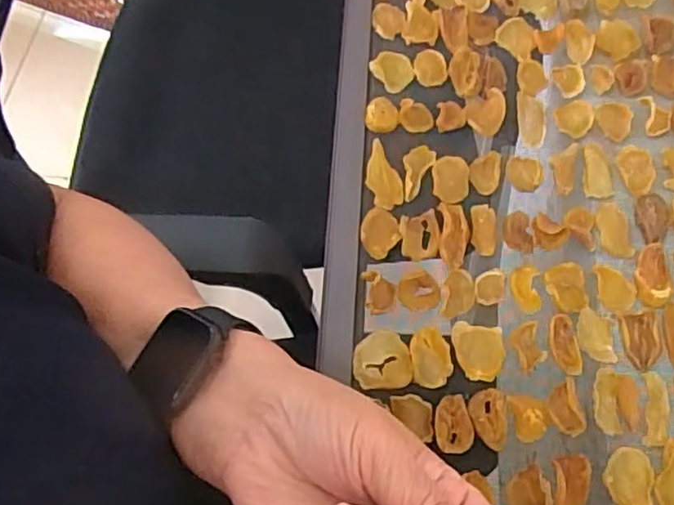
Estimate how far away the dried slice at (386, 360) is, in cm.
33.6
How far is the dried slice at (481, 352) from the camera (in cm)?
33.6
